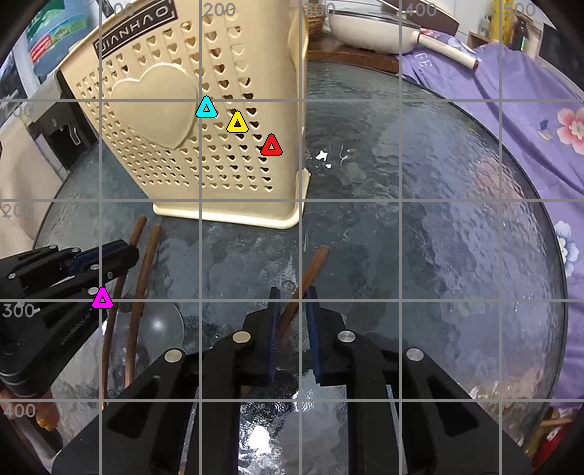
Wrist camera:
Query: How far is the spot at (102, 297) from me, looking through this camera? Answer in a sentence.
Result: Looking through the camera, the spot at (102, 297) is about 8.7 cm away.
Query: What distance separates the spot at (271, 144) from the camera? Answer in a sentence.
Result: The camera sees the spot at (271, 144) at a depth of 9.8 cm.
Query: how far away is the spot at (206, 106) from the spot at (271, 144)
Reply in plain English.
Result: Straight-line distance, the spot at (271, 144) to the spot at (206, 106): 3.6 cm.
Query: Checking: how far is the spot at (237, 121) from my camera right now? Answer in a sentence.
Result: The camera is separated from the spot at (237, 121) by 8.8 cm.
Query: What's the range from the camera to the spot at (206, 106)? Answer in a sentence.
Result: By my estimate, the spot at (206, 106) is 8.1 cm from the camera.
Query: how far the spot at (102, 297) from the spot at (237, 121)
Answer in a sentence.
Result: Taking depth into account, the spot at (102, 297) and the spot at (237, 121) are 11.5 cm apart.
